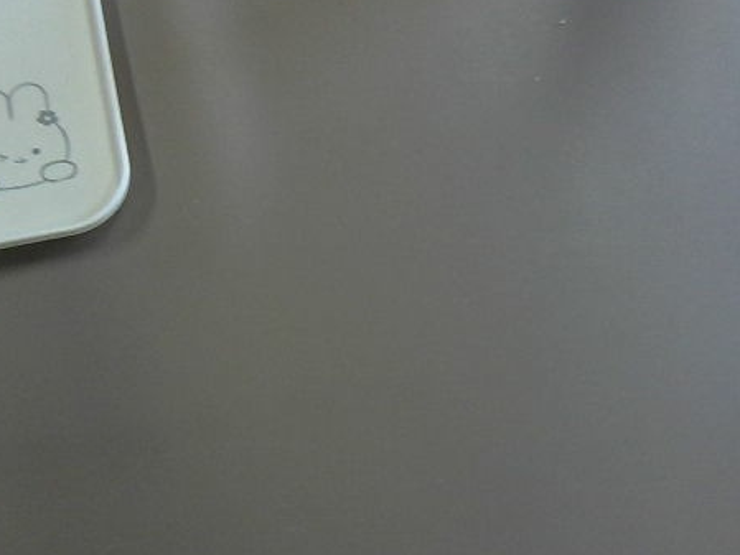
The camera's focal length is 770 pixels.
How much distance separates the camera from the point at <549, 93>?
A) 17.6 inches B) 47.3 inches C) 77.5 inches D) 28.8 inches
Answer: A
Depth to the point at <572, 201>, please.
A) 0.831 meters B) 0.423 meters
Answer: B
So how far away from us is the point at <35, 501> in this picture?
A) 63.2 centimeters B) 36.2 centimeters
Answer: B
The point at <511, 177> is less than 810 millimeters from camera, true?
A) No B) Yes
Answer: B
